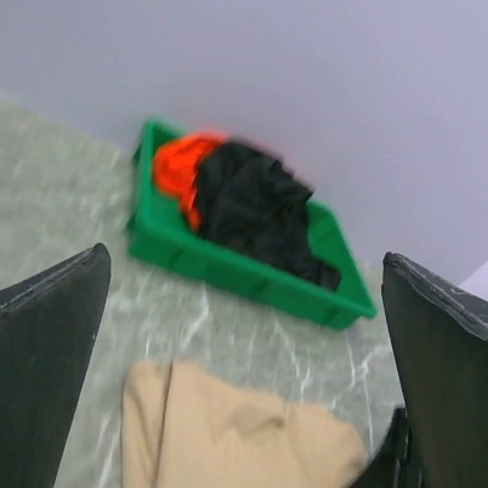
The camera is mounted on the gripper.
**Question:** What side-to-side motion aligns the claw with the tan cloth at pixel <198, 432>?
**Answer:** Left: 53 mm

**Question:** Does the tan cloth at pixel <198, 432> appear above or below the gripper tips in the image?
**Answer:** Below

